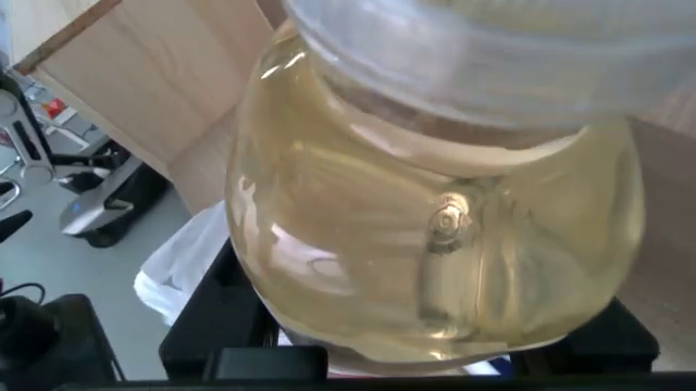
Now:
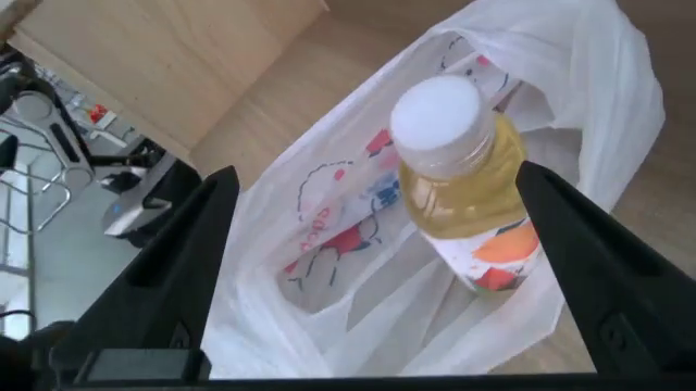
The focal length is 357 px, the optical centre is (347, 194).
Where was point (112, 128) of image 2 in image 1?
[71, 125]
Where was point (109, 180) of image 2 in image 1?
[68, 179]
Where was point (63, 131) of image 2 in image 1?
[25, 129]
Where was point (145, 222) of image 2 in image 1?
[105, 222]
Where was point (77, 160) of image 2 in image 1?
[39, 158]
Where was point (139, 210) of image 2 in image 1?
[100, 210]
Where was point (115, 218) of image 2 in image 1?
[74, 217]
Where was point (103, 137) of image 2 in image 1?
[61, 133]
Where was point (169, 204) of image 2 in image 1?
[130, 206]
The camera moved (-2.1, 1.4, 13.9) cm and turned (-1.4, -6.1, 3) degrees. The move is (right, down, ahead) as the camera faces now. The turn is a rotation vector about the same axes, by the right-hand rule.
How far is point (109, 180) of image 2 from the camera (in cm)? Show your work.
Same point in image 1: (68, 179)
Lens distortion: small
Corrected for the turn = (68, 179) rotated by (1.4, 6.1, -3) degrees = (124, 184)
Parallax in x = 124 - 109 = 15 px
Pixels from centre = 124 - 347 = -223 px
Depth = (focal length × move right - pixels from centre × move ahead) / parallax = (357 × (-2.1) - (-223) × 13.9) / 15 = (-749.7 - (-3099.7)) / 15 = 2350 / 15 = 156.7 cm
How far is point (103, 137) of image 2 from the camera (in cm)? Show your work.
Same point in image 1: (61, 133)
Lens distortion: small
Corrected for the turn = (61, 133) rotated by (1.4, 6.1, -3) degrees = (115, 142)
Parallax in x = 115 - 103 = 12 px
Pixels from centre = 115 - 347 = -232 px
Depth = (focal length × move right - pixels from centre × move ahead) / parallax = (357 × (-2.1) - (-232) × 13.9) / 12 = (-749.7 - (-3224.8)) / 12 = 2475.1 / 12 = 206.3 cm
